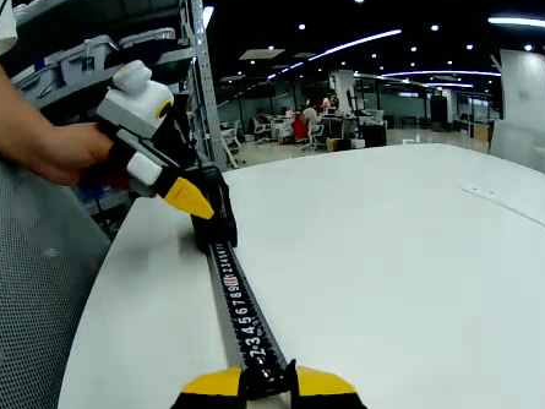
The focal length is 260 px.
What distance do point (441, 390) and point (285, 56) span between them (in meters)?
6.482

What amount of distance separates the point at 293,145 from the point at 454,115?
14.126 ft

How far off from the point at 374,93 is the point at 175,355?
668.5 centimetres

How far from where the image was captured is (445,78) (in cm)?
508.0

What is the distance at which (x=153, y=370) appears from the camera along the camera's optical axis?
0.420 ft

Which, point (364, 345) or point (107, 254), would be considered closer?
point (364, 345)

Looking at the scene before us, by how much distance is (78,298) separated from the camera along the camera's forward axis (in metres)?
0.222

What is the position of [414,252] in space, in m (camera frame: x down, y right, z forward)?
(0.042, 0.136, 0.218)

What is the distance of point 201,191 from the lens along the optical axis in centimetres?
25.9

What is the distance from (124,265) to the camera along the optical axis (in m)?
0.268

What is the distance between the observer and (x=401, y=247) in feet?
0.752

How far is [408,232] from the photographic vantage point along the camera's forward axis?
25.7 cm

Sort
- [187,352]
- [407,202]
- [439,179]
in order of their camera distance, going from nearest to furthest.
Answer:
[187,352] → [407,202] → [439,179]

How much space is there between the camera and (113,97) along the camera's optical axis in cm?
22.3

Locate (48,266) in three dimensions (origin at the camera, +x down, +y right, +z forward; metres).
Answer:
(0.054, -0.244, 0.197)

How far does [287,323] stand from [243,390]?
0.080 meters

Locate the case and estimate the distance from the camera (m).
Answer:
(207, 222), 0.258 m

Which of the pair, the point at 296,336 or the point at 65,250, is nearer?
the point at 296,336
